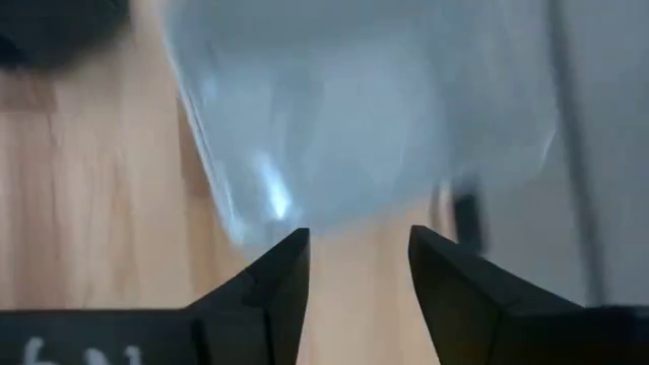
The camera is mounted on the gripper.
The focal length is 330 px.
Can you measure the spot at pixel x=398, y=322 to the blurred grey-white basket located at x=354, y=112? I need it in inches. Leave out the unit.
8.3
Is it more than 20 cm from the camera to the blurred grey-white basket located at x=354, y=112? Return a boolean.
True
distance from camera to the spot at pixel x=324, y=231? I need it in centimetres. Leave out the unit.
31.8
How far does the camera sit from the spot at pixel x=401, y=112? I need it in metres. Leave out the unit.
0.344
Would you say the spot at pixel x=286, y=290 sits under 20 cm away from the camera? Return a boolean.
True
